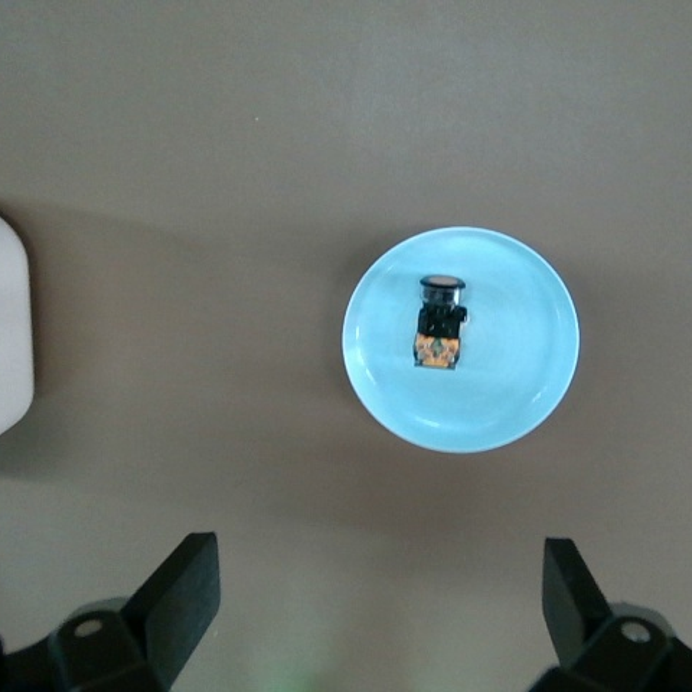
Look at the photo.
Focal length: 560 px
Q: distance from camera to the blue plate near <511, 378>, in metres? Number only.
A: 0.459
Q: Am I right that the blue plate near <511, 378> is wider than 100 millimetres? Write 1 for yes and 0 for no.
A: 1
